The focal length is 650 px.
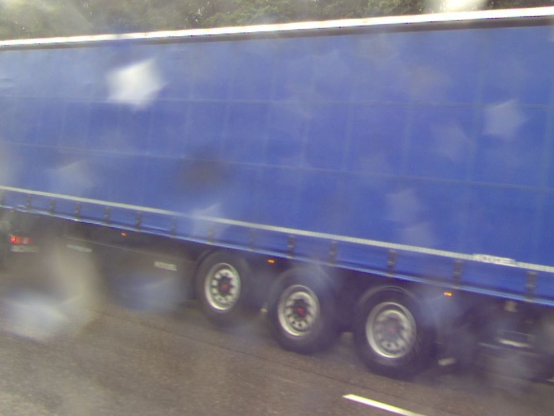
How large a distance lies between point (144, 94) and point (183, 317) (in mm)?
3218

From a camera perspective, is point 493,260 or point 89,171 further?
point 89,171

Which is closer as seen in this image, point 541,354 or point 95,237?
point 541,354

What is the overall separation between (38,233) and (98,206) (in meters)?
1.57

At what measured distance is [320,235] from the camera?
7.80 m

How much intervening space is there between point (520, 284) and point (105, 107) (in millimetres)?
7004

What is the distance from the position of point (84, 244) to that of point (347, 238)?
4773 mm

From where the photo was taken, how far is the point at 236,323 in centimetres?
905

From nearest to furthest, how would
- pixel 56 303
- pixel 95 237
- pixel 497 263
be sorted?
pixel 497 263 → pixel 56 303 → pixel 95 237

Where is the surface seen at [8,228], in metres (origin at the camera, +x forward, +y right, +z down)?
(11.88, -4.46, 0.35)

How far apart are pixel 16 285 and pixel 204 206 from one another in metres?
4.00

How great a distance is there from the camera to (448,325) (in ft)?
22.2

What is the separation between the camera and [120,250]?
9.68m

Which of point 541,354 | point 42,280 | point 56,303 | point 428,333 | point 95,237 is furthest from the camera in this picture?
point 42,280

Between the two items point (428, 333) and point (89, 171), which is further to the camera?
point (89, 171)

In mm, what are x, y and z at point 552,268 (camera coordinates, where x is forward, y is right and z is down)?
(6030, 2669, 562)

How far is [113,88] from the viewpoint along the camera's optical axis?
10.5 metres

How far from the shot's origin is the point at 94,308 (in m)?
9.51

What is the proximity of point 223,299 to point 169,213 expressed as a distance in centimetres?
143

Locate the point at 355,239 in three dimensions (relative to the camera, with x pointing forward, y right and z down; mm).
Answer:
(7474, 909, 353)

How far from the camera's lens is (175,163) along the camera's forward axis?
9550mm

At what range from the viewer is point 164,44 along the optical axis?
392 inches

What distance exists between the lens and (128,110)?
10.3 m
